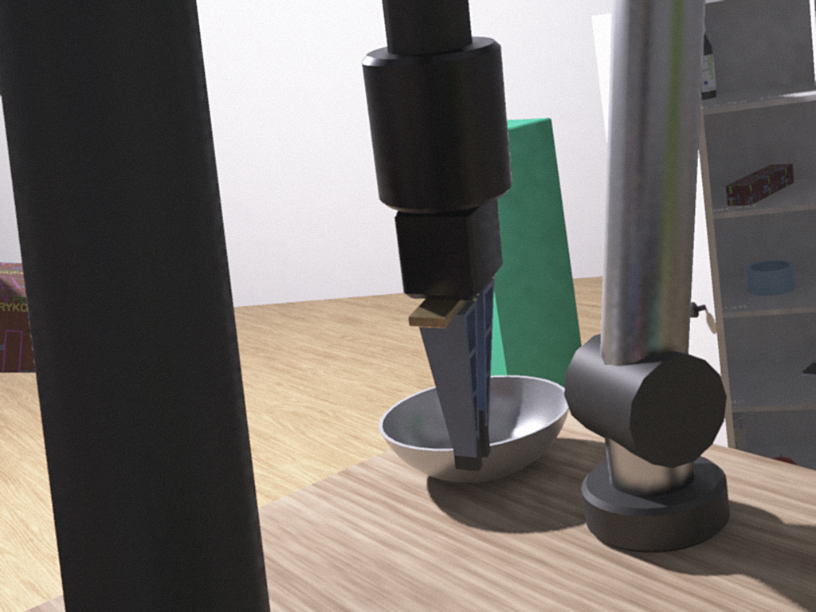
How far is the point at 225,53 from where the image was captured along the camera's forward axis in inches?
164.40

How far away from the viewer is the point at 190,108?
0.724 ft

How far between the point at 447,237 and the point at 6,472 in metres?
2.758

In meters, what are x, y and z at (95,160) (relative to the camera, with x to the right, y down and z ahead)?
(-0.063, -0.029, 0.208)

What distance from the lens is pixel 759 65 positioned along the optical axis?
2065 mm

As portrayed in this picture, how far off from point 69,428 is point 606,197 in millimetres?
569

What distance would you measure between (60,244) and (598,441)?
78.1 cm

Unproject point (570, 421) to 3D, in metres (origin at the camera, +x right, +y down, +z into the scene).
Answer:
(0.156, 0.111, 0.996)

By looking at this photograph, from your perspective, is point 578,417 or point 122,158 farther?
point 578,417

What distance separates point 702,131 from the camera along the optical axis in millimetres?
1633

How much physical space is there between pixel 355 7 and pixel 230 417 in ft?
12.831

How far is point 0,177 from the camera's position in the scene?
15.412 feet

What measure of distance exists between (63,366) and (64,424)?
0.012 meters

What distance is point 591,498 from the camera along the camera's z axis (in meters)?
0.761

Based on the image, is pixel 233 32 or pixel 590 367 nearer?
pixel 590 367

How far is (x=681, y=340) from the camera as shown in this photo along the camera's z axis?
0.726 metres

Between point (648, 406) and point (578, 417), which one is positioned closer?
point (648, 406)

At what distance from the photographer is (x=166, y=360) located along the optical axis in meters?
0.211

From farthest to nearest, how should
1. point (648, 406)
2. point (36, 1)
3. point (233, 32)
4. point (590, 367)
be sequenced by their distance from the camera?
point (233, 32) > point (590, 367) > point (648, 406) > point (36, 1)

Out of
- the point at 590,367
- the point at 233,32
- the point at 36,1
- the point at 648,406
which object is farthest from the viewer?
the point at 233,32

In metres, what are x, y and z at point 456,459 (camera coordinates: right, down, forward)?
(0.028, 0.090, 0.605)

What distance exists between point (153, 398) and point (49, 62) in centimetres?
7.1

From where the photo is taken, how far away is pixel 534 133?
2.485 metres
